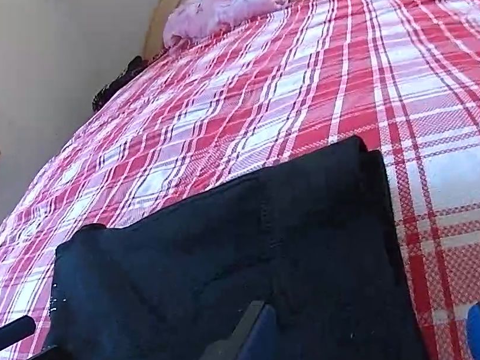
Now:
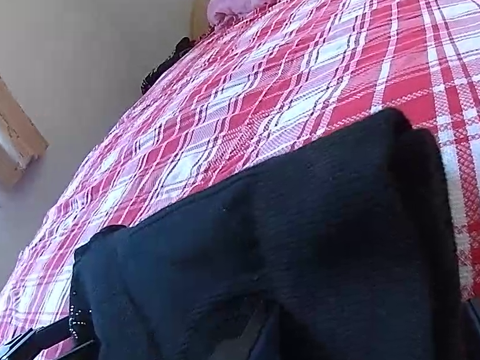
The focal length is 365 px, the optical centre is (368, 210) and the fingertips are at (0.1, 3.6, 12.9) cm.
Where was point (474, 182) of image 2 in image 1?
[408, 191]
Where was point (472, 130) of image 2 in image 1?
[408, 155]
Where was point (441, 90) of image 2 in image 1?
[385, 125]
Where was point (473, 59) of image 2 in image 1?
[411, 101]
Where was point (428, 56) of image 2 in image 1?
[375, 96]
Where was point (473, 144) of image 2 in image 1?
[408, 165]
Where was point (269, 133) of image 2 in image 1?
[237, 154]
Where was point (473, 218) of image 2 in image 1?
[407, 214]
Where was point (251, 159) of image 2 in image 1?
[224, 176]
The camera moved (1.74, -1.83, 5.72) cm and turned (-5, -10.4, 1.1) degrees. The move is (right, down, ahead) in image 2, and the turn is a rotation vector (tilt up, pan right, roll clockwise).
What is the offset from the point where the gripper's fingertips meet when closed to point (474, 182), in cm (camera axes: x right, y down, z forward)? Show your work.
Match in image 1: (408, 191)
Lens distortion: small
With the camera's turn undone = (408, 191) rotated by (5, 10.4, -1.1) degrees = (477, 156)
Shift in y = 156 - 182 = -26 px
Pixels from centre = 156 - 210 = -54 px
Depth = (focal length · move down - pixels from centre · move ahead) / shift = (365 · (-1.83) - (-54) · 5.72) / (-26) = (-667.95 - (-308.88)) / (-26) = -359.07 / (-26) = 13.8 cm
Right of the camera ≈ 4.2 cm
Down from the camera ≈ -1.1 cm
From the fingertips = (right, down, depth) - fingertips = (4.2, -1.1, 13.8) - (0.1, 3.6, 12.9) = (4.1, -4.7, 0.9) cm
If I closed now, would that point be between the fingertips? no
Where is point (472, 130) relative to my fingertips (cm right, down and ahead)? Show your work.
Match in image 1: (408, 155)
Lens distortion: too large to triangulate
Depth by eye ≈ 16.6 cm
Right of the camera ≈ 5.0 cm
Down from the camera ≈ -3.8 cm
From the fingertips = (right, down, depth) - fingertips = (5.0, -3.8, 16.6) - (0.1, 3.6, 12.9) = (4.9, -7.4, 3.7) cm
If I closed now, would that point be between the fingertips? no
